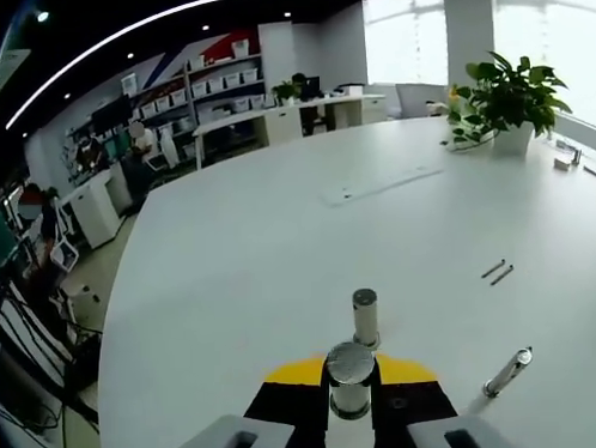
Query: Please report the distance between the lens and the white power strip at pixel (384, 183).
Result: Roughly 49.7 cm.
Query: Is the leafy plant at pixel (502, 100) farther from the camera than the upright metal pin at pixel (351, 376), or is it the other way around?
Result: The leafy plant.
Query: Identify whichever of the spot at (239, 79) and the spot at (461, 249) lies farther from the camera.
Result: The spot at (239, 79).
Query: Could you estimate how far the spot at (147, 147) is from the camera?
Result: Roughly 338.3 cm.
Query: Seen from the camera, which is farther off, the spot at (222, 156) or the spot at (406, 173)?
Result: The spot at (222, 156).
Query: Can you estimate how far the upright metal pin at pixel (351, 376) is from the leafy plant at pixel (502, 100)?
Result: Roughly 88.9 cm.
Query: Estimate the camera's range to the spot at (406, 64).
Result: Roughly 286.1 cm.
Query: Give me the depth of the spot at (262, 194).
Result: Roughly 55.5 cm.
